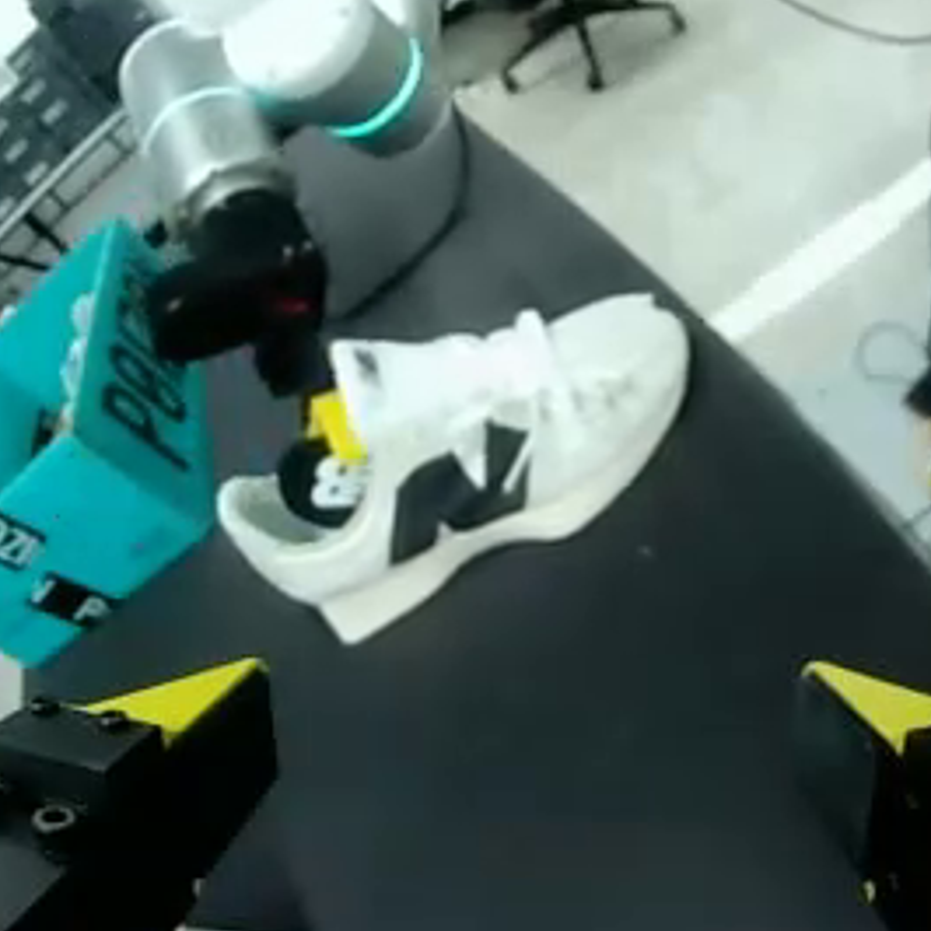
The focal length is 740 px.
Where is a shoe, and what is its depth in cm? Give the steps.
Pixel: (502, 442)
Edges: (241, 545), (679, 326)
Size in the image = sqrt((679 - 241)**2 + (545 - 326)**2) = 490 px
Physical size ~ 28.2 cm
Depth = focal length * physical size / size in the image = 740 * 28.2 / 490 = 42.6 cm
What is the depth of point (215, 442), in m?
0.640
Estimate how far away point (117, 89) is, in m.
2.347
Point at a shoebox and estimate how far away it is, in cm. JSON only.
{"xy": [71, 488], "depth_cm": 48.1}
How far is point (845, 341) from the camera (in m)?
1.296
